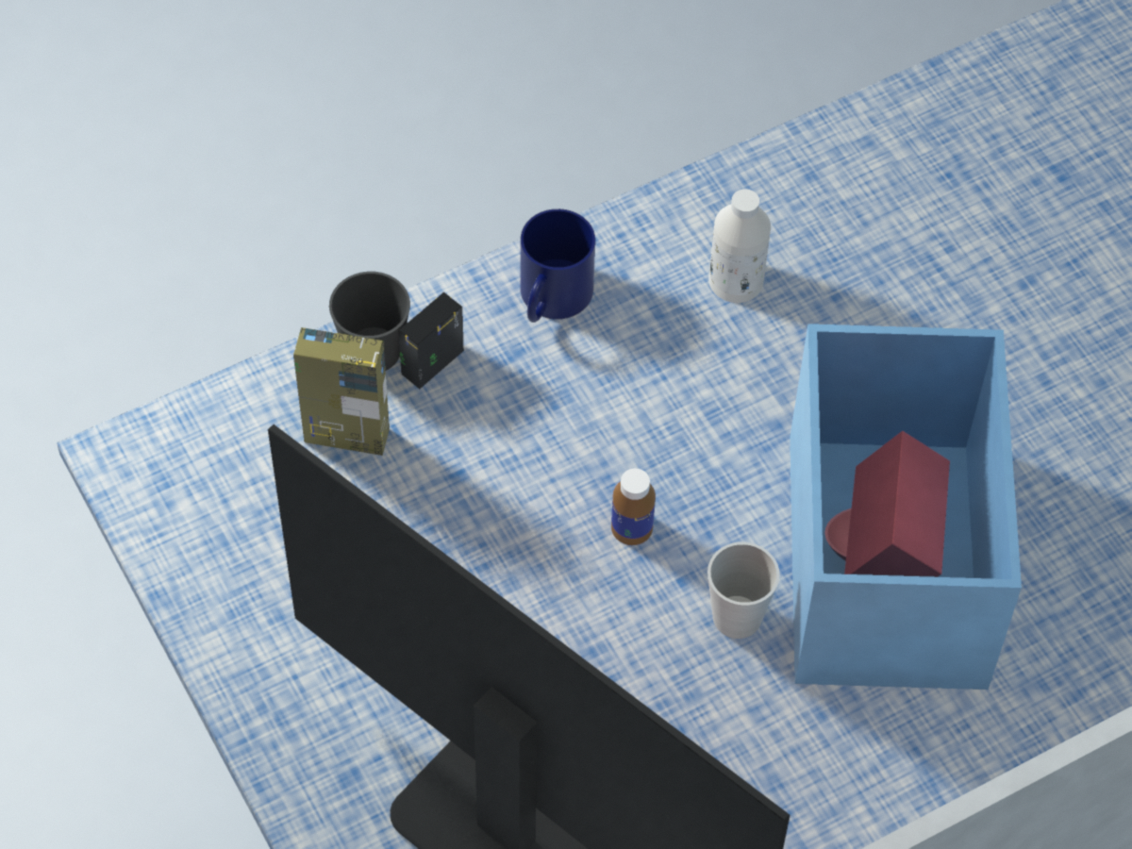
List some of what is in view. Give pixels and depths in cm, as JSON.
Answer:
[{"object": "mug", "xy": [557, 264], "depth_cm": 311.3}, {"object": "monitor", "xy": [496, 695], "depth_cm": 251.9}]

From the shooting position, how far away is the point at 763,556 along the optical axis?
111.09 inches

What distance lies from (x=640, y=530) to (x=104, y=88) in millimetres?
1870

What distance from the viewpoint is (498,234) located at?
4.30 meters

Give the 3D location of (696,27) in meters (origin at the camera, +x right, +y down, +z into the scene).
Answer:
(0.215, -0.653, 4.532)

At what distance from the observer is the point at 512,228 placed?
4311 mm

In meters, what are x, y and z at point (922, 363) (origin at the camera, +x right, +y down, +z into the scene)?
(0.370, -0.063, 2.855)

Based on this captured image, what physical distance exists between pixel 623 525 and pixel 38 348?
1561 millimetres

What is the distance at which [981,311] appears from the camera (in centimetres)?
309.2

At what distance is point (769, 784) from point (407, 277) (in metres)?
1.65

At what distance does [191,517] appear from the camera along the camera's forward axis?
9.632ft

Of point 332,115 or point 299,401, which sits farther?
point 332,115

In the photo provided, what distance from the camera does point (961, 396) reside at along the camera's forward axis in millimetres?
2907

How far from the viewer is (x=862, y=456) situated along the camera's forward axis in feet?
9.80

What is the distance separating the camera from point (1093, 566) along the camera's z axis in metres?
2.92

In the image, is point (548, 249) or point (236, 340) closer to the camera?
point (548, 249)

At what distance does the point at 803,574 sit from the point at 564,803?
0.36 meters

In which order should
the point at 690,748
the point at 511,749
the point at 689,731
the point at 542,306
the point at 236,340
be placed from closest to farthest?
the point at 690,748, the point at 511,749, the point at 689,731, the point at 542,306, the point at 236,340
